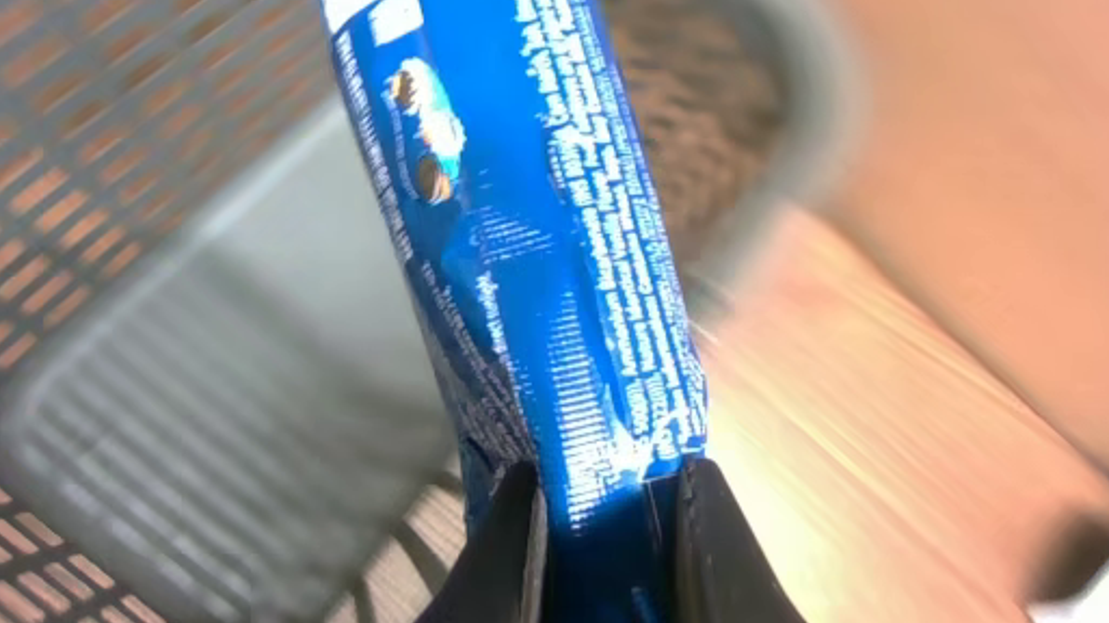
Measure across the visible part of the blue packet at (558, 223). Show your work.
Real size: about 3.5 cm
Edge pixels: (404, 270), (652, 195)
Size in pixels = sqrt((652 - 404)^2 + (270 - 195)^2) = 259 px
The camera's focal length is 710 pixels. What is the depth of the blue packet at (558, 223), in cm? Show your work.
Depth = focal length * real size / size in pixels = 710 * 3.5 / 259 = 9.6 cm
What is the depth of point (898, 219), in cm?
59.2
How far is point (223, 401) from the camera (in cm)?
44.6
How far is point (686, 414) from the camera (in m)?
0.085
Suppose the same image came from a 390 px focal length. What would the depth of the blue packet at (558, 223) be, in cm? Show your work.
Depth = focal length * real size / size in pixels = 390 * 3.5 / 259 = 5.3 cm
